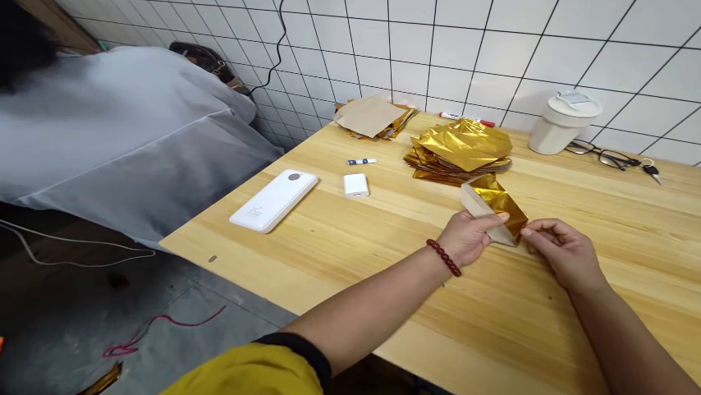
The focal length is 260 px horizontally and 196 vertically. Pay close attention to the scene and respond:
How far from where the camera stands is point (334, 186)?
50.6 cm

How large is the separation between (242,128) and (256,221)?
0.30 meters

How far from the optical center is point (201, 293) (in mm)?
1323

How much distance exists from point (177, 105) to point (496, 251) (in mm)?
589

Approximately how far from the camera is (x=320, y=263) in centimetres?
41.6

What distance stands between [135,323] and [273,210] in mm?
1217

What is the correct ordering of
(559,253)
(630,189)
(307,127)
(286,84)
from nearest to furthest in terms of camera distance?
(559,253) < (630,189) < (286,84) < (307,127)

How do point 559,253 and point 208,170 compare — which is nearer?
point 559,253

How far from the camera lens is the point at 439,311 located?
13.52 inches

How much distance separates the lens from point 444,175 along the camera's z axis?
0.48 meters

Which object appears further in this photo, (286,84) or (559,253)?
(286,84)

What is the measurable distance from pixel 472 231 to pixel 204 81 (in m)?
0.58

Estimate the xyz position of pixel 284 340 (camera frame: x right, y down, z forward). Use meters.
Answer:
(-0.059, 0.180, 0.304)

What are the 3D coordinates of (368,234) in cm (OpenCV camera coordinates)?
(3.1, 7.5, 43.2)

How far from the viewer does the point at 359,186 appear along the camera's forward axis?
1.571 feet

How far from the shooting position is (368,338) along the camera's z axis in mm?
305

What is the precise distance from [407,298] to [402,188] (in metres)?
0.24

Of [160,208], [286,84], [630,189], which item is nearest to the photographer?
[630,189]

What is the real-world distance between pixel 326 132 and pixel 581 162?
572 mm

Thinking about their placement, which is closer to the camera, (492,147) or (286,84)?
(492,147)

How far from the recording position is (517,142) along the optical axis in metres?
0.51

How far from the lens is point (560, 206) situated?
1.332 ft

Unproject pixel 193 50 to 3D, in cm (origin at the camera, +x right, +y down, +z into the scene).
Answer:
(-49.8, -62.6, 85.7)
